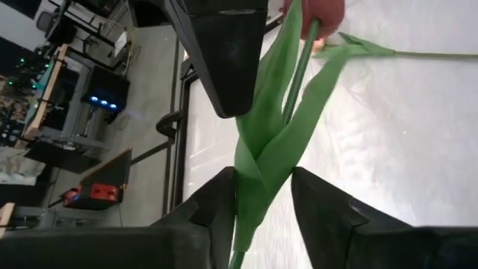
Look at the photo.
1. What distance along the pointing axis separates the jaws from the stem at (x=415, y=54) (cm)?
24 cm
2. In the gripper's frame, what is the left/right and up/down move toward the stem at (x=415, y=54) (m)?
0.22 m to the right, 0.05 m up
